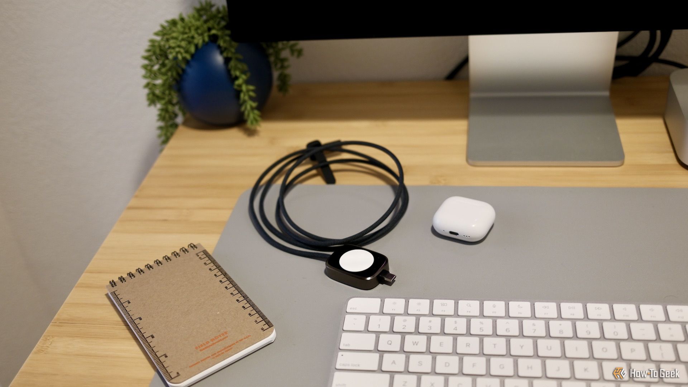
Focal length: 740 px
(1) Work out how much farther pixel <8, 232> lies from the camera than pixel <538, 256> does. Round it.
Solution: 0.26 metres
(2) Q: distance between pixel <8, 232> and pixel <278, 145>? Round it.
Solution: 0.35 metres
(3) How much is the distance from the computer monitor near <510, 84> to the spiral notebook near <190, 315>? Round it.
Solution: 0.41 metres
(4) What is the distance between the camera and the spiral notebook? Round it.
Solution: 0.57 metres
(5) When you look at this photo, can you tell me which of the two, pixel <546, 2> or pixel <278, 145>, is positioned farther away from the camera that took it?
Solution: Pixel <278, 145>
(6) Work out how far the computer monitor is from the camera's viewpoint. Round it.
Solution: 0.77 metres
